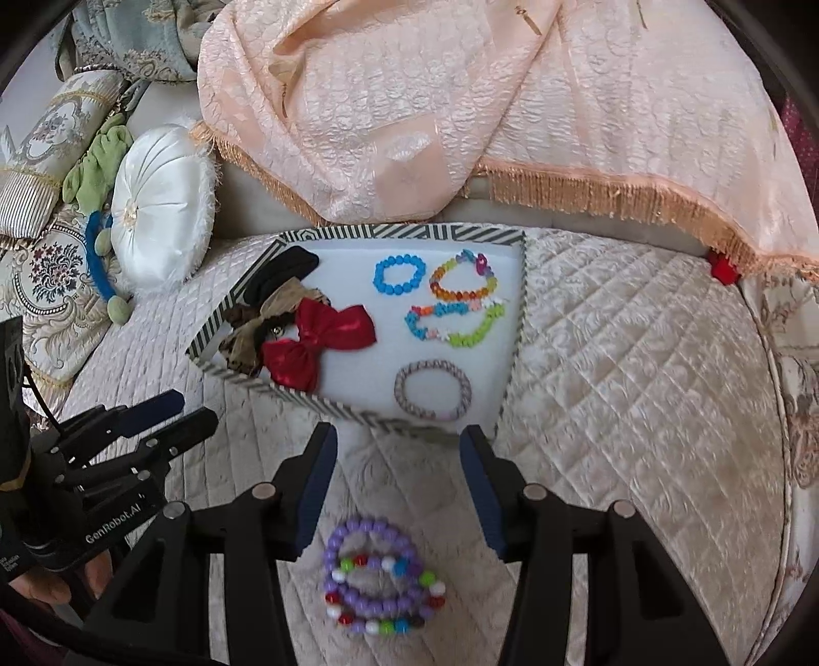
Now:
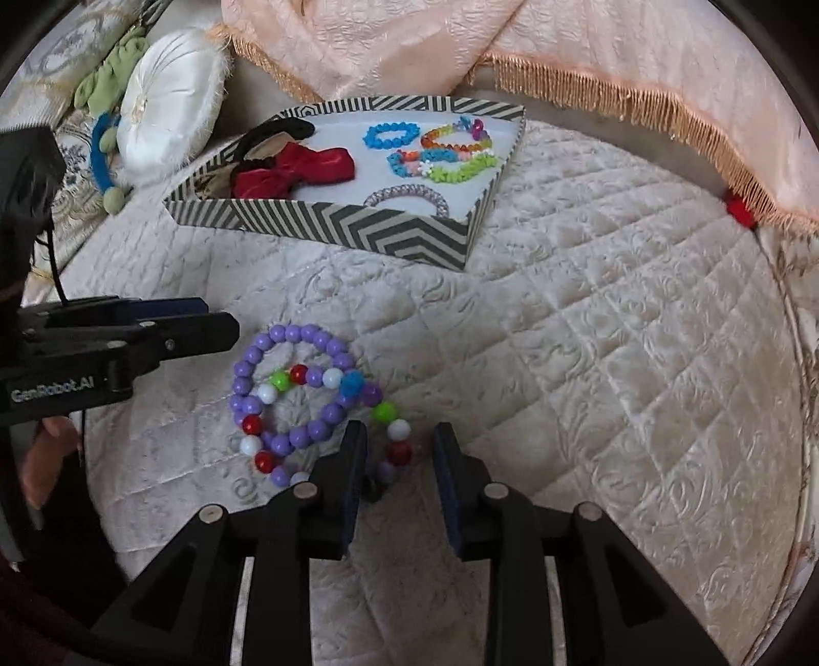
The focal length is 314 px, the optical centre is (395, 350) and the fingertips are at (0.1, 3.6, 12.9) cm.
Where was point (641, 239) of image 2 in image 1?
[634, 373]
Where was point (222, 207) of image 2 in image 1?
[258, 385]
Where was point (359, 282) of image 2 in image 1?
[406, 469]
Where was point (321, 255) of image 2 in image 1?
[367, 441]
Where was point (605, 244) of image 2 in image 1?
[603, 391]
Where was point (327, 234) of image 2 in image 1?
[367, 422]
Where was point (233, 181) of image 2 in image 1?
[257, 345]
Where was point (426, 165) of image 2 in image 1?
[441, 323]
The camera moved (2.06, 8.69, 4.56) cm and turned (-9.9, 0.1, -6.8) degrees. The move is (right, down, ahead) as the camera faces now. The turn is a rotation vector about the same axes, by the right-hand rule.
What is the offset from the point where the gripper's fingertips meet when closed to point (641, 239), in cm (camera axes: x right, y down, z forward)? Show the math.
In image 1: (634, 373)
Lens distortion: too large to triangulate
Depth ≈ 16.4 cm
Right of the camera ≈ 17.7 cm
Down from the camera ≈ -8.0 cm
From the fingertips = (right, down, depth) − fingertips = (17.7, -8.0, 16.4) − (0.1, 3.6, 12.9) = (17.6, -11.6, 3.5) cm
Between the fingers? no
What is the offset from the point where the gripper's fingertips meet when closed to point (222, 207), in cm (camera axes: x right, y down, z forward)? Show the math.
In image 1: (258, 385)
Lens distortion: too large to triangulate
Depth ≈ 20.6 cm
Right of the camera ≈ -13.9 cm
Down from the camera ≈ -11.5 cm
From the fingertips = (right, down, depth) − fingertips = (-13.9, -11.5, 20.6) − (0.1, 3.6, 12.9) = (-14.0, -15.1, 7.7) cm
Between the fingers? no
